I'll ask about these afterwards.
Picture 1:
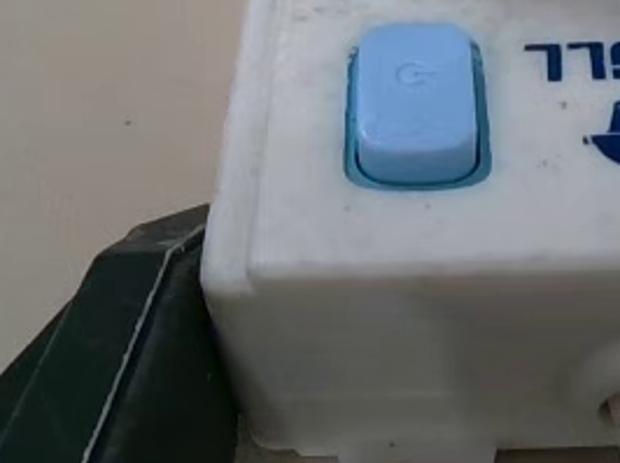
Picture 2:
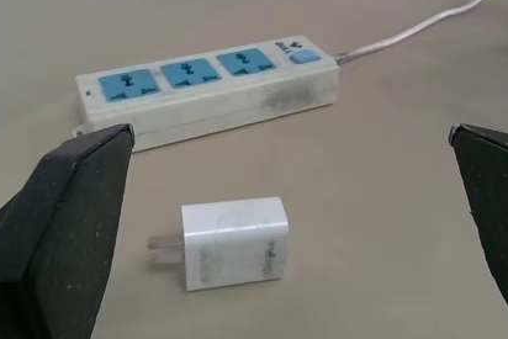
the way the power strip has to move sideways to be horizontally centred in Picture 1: left.
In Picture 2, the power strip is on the left.
